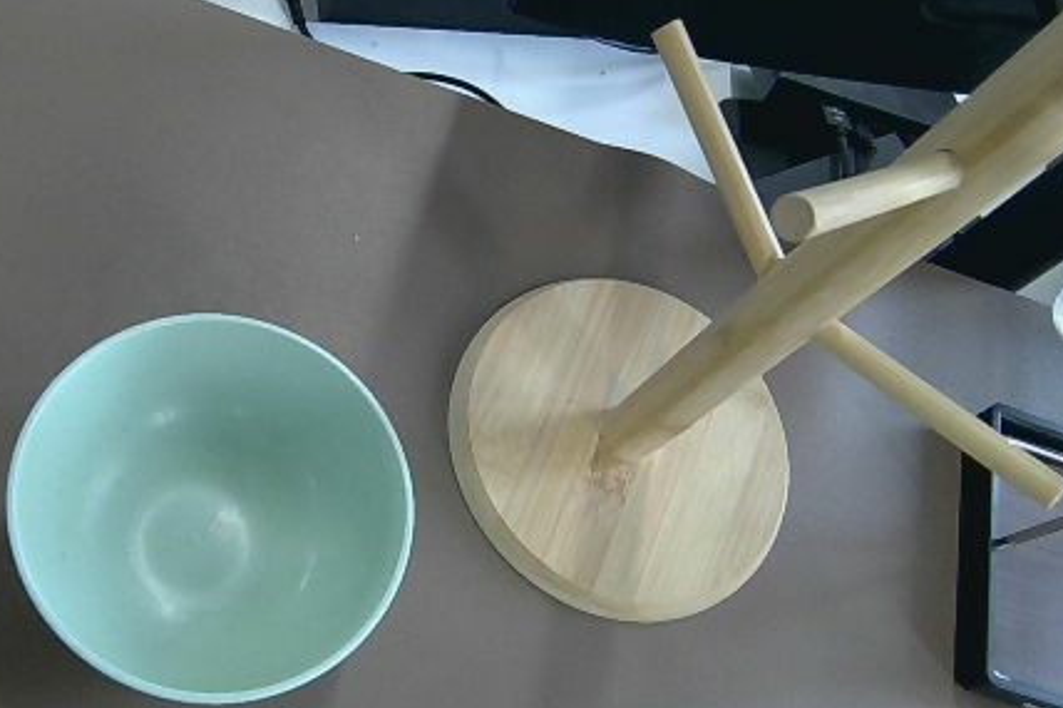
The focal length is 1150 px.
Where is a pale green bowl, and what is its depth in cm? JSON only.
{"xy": [214, 503], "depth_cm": 42.5}
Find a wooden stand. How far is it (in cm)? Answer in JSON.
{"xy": [617, 440], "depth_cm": 46.0}
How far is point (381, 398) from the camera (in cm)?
47.2
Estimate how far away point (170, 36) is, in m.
0.517
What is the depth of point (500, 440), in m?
0.464
